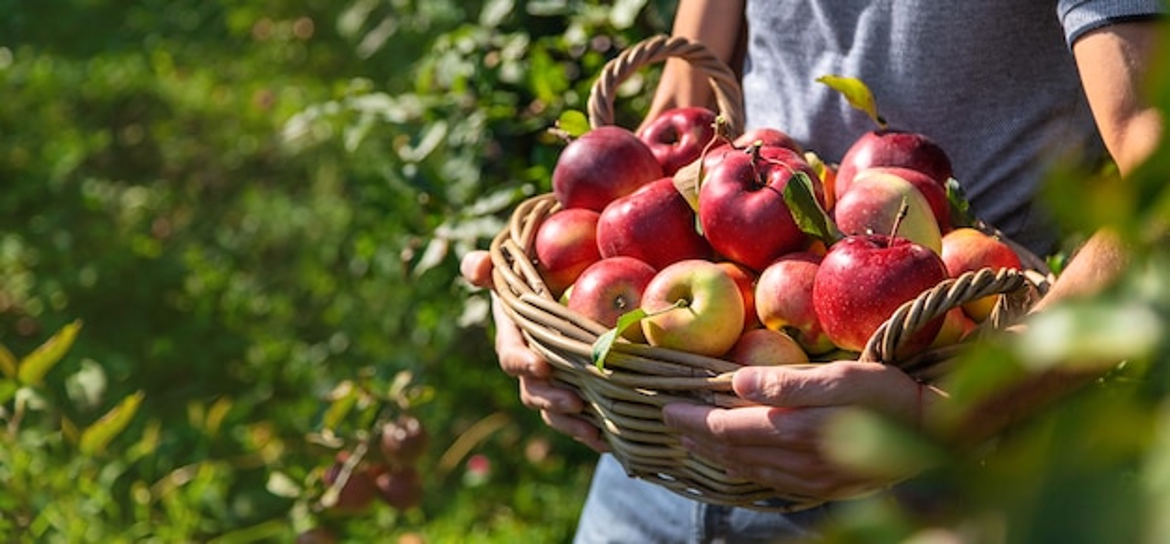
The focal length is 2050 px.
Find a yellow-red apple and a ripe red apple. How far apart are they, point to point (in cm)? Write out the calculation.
Yellow-red apple: at (886, 208), depth ≈ 133.7 cm
Ripe red apple: at (873, 288), depth ≈ 124.4 cm
Offset across the image ≈ 5.6 cm
Depth offset = 133.7 - 124.4 = 9.3 cm
Straight-line distance = √(offset across the image² + depth offset²) = √(5.6² + 9.3²) = 10.9 cm
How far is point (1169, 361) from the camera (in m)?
0.695
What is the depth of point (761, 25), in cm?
153.8
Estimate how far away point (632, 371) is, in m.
1.293
